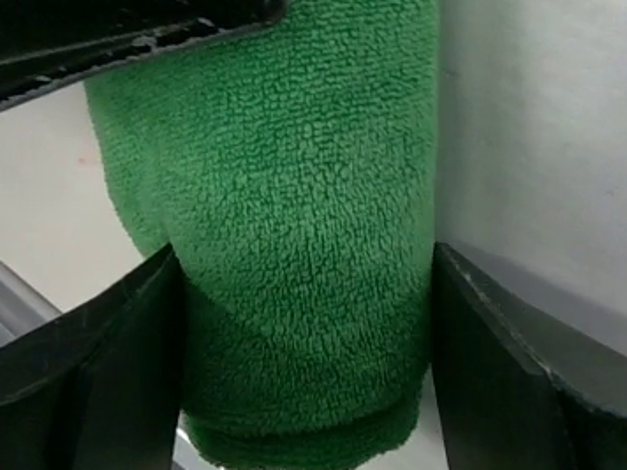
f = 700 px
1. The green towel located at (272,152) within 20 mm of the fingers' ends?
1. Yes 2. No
2. No
